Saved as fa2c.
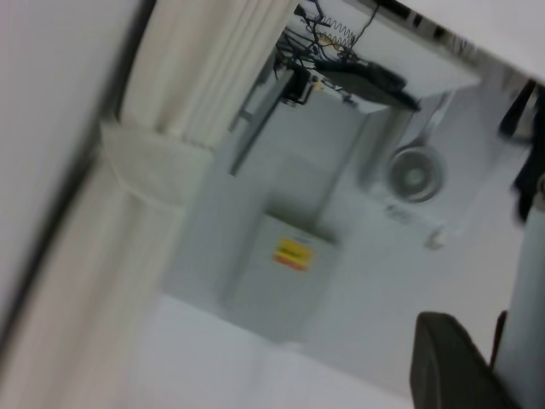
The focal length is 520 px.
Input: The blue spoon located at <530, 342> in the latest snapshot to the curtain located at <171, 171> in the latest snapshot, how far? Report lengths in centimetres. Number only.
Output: 72.0
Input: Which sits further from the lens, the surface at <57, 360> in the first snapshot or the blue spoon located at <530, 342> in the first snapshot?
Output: surface at <57, 360> in the first snapshot
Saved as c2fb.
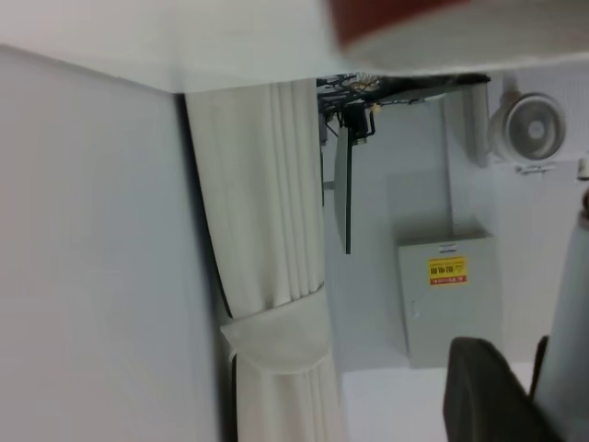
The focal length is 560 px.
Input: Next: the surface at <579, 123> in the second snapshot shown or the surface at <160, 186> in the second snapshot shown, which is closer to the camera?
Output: surface at <160, 186> in the second snapshot shown
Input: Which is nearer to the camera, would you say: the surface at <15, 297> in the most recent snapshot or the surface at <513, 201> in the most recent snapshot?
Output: surface at <15, 297> in the most recent snapshot
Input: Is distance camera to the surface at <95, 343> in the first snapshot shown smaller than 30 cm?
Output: No.
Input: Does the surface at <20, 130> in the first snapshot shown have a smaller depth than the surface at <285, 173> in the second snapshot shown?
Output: Yes.
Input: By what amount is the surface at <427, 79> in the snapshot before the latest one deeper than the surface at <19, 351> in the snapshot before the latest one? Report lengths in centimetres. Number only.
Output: 62.1
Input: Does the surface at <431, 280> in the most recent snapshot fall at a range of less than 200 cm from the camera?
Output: No.
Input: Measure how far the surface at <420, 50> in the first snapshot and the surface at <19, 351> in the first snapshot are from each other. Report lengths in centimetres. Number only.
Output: 103.5
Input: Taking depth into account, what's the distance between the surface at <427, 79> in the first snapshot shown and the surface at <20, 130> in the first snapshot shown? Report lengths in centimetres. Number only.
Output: 113.1
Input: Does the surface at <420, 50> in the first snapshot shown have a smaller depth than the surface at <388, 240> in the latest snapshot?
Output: Yes.
